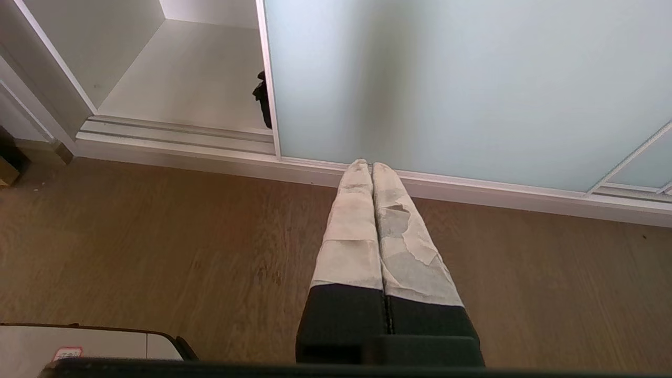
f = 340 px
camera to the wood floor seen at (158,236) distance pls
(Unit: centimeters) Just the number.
79
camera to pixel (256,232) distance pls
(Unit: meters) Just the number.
0.81
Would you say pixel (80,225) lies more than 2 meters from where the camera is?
nope
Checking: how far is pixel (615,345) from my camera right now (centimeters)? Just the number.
75
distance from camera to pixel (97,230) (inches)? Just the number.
31
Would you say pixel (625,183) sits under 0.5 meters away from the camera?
nope
